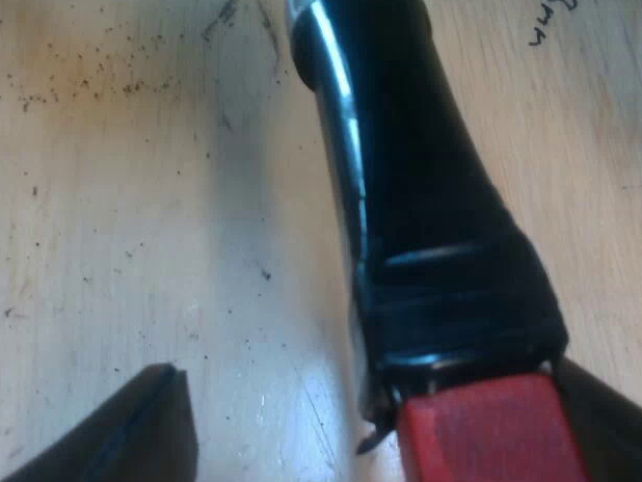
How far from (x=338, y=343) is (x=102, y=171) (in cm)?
12.7

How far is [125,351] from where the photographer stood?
246 mm

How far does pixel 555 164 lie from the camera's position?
0.273m

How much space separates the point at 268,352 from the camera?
0.245 meters

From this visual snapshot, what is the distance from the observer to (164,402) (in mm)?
103

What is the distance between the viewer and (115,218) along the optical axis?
268 mm

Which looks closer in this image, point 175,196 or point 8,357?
point 8,357

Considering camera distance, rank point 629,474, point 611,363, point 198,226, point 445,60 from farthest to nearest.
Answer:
1. point 445,60
2. point 198,226
3. point 611,363
4. point 629,474

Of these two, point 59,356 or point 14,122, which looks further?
point 14,122

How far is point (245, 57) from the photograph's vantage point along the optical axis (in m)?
0.297

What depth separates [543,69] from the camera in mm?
292

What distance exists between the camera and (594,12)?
0.995ft

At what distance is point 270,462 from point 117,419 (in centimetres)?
14.7

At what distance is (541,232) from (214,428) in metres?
0.153

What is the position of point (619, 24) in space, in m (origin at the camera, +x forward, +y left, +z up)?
(0.301, -0.141, 0.103)

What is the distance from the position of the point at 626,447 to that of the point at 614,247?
0.648ft

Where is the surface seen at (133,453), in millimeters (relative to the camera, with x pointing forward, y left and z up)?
(91, 27, -31)

